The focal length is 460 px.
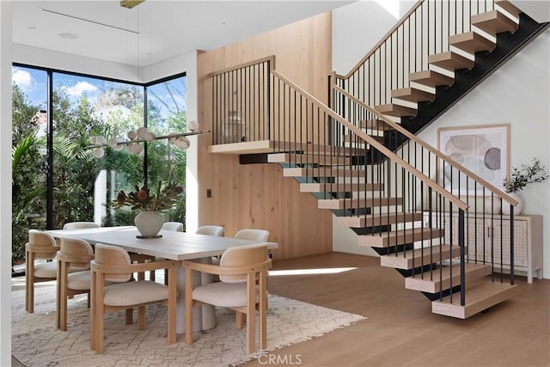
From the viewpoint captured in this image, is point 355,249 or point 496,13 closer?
point 496,13

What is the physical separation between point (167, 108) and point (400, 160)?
4226mm

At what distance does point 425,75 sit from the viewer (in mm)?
5969

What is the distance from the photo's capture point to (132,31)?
5.79m

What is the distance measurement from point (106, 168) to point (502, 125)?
5.79m

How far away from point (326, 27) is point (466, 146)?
11.6ft

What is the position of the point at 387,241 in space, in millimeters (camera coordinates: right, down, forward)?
(1096, 571, 4531)

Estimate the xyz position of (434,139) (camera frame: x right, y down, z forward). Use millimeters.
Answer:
(2469, -679, 7184)

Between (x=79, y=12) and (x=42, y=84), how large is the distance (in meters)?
1.89

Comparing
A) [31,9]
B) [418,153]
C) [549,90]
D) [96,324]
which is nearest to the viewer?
[96,324]

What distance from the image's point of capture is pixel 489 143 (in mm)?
6566

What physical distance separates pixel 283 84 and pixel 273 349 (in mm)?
5186

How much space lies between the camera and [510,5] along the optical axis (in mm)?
5516

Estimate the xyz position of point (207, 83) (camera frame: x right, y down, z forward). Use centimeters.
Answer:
(-99, -147, 683)

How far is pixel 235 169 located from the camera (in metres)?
7.15

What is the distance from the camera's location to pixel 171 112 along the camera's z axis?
23.8ft

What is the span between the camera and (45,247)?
4.48 m

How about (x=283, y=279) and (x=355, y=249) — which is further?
(x=355, y=249)

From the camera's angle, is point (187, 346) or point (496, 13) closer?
point (187, 346)

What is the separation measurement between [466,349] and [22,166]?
19.0 ft

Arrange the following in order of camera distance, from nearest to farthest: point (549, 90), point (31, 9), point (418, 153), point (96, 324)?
point (96, 324)
point (31, 9)
point (549, 90)
point (418, 153)

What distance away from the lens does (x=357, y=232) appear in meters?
4.82

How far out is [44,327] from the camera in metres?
4.05
